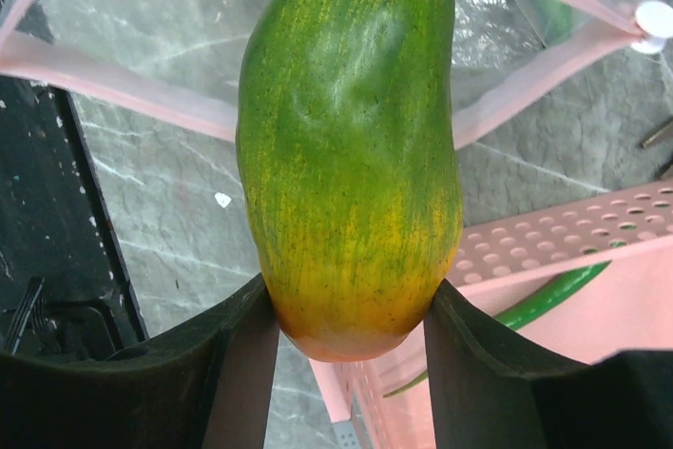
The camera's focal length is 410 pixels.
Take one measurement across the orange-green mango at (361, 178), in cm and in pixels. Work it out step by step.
Physical size ≈ 5.4 cm
Edges: (242, 183), (458, 174)
Size in the image = √((458 − 242)² + (183 − 174)²) = 216 px
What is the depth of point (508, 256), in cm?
21.3
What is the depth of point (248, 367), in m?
0.104
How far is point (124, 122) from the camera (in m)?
0.237
